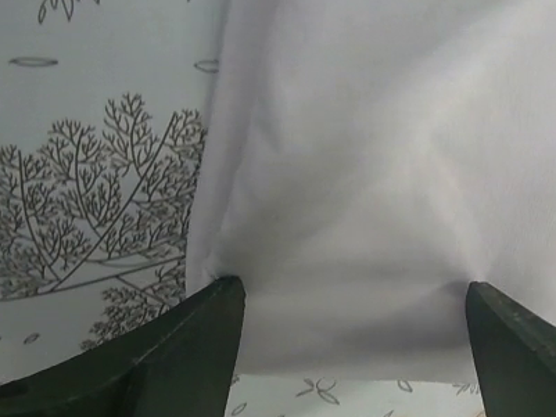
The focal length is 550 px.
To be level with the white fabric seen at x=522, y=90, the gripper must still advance 1.9 inches.
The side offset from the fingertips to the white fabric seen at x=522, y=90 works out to 1.9 inches to the right.
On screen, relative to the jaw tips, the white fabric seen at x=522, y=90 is higher.
